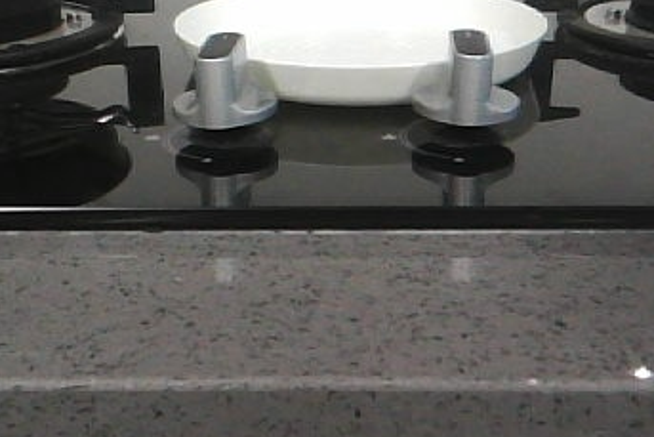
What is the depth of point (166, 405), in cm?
23.4
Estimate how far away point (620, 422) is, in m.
0.23
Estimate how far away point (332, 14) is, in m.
0.55
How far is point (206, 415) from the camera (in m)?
0.24
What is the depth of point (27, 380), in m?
0.23
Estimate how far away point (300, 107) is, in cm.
40.6
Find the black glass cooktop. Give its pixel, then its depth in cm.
(149, 136), 84.2 cm
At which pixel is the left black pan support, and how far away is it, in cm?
(92, 50), 49.3 cm
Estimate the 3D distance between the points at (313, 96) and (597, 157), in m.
0.51
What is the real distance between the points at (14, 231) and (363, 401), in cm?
14.3
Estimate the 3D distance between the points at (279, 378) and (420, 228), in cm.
9.5
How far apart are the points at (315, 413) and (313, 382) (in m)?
0.008
